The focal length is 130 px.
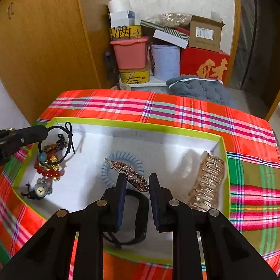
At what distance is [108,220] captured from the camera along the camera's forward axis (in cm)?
6.3

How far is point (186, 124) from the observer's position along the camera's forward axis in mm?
213

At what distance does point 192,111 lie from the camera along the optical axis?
0.230 m

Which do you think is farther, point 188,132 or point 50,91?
point 50,91

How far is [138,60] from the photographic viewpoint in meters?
0.717

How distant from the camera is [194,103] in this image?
243 millimetres

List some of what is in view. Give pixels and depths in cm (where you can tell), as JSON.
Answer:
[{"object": "cupboard", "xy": [40, 53], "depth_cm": 41.8}, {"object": "gold bracelet", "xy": [207, 183]}, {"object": "blue coil hair tie", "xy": [107, 170]}, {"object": "tablecloth", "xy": [180, 111], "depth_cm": 23.2}, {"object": "box", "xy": [137, 125], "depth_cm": 18.0}]

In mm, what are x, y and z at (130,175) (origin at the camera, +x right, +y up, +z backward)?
(-10, -36, -130)

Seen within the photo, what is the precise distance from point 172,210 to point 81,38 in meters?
0.650

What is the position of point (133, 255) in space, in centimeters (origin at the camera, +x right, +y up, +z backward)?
(-0.5, -10.7, -8.8)

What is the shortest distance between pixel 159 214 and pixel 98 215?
35 mm

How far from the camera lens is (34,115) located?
0.787 meters

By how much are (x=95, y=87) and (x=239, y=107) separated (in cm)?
131.2

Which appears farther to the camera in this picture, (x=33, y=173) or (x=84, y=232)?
(x=33, y=173)

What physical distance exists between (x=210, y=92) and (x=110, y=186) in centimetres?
71.1

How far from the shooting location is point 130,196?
14.4 cm

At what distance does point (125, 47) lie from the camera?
2.082ft

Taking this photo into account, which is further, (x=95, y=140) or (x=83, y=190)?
(x=95, y=140)
